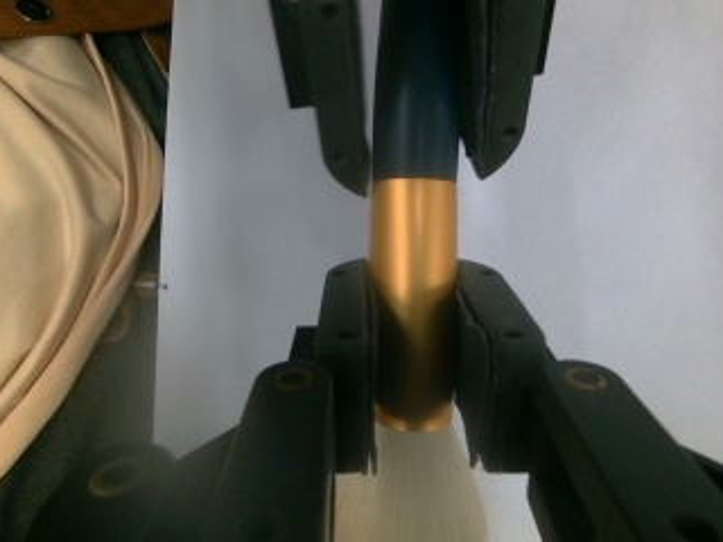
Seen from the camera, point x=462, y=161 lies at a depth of 0.159 m.
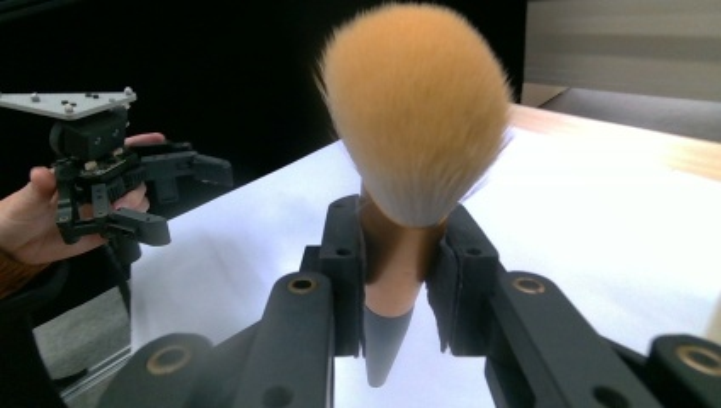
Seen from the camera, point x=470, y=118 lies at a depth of 0.060 m.
